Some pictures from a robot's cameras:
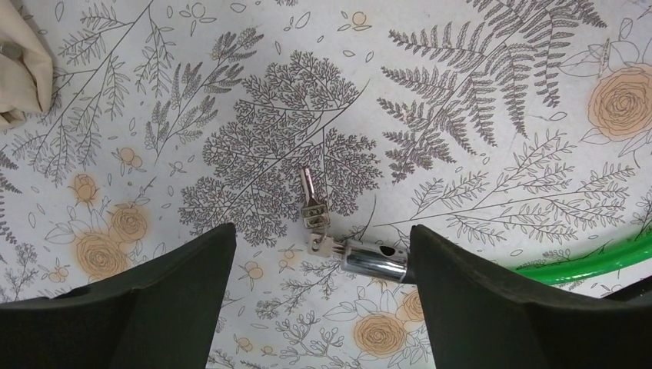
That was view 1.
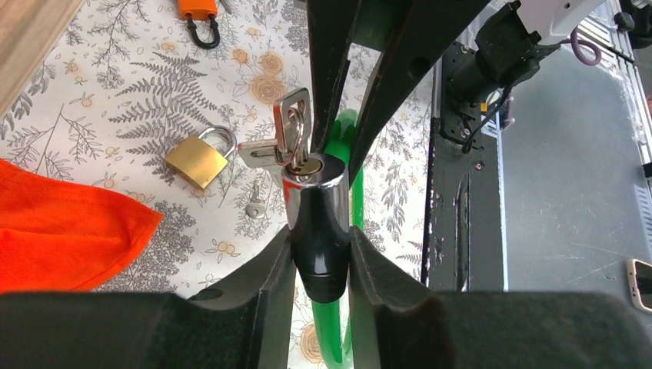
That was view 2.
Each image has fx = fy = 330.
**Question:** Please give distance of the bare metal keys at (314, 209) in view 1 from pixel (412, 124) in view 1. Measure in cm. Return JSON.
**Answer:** {"answer_cm": 8.3}

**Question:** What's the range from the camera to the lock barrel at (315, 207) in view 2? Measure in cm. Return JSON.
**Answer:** {"answer_cm": 10.1}

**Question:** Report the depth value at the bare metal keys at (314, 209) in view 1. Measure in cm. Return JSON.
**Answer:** {"answer_cm": 22.0}

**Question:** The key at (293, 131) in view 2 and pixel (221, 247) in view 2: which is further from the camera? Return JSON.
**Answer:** {"answer": "pixel (221, 247) in view 2"}

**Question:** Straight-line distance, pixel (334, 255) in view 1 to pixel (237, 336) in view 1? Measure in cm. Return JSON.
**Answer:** {"answer_cm": 10.8}

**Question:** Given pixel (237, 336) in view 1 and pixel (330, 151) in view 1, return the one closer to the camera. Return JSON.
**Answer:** {"answer": "pixel (330, 151) in view 1"}

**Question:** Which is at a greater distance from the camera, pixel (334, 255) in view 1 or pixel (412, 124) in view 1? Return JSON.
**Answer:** {"answer": "pixel (334, 255) in view 1"}

